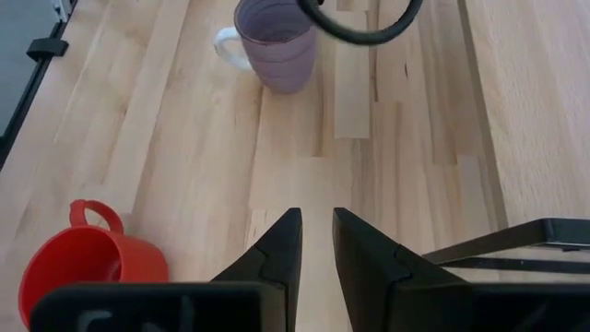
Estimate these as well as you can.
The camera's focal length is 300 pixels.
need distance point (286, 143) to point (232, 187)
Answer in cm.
Roughly 8.3 cm.
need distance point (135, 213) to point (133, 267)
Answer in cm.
Roughly 11.7 cm.
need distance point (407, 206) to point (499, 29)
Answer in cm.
Roughly 18.0 cm.
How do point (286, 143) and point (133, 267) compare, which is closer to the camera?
Point (133, 267).
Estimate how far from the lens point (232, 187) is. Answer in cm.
About 35.0 cm.
